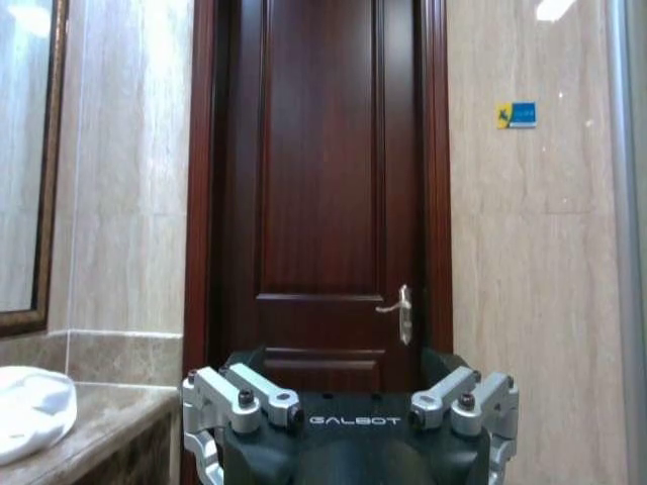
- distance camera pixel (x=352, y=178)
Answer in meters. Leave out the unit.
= 1.079
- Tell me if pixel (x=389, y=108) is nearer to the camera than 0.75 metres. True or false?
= false
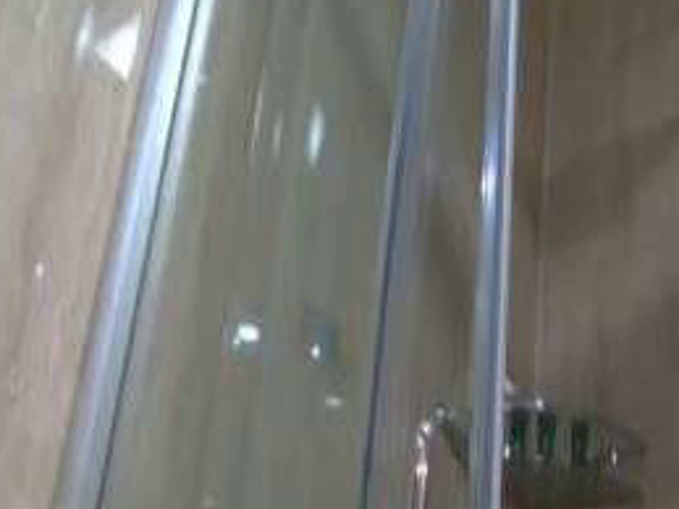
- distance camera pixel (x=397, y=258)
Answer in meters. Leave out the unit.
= 0.642
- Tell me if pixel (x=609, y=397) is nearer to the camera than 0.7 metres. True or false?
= false
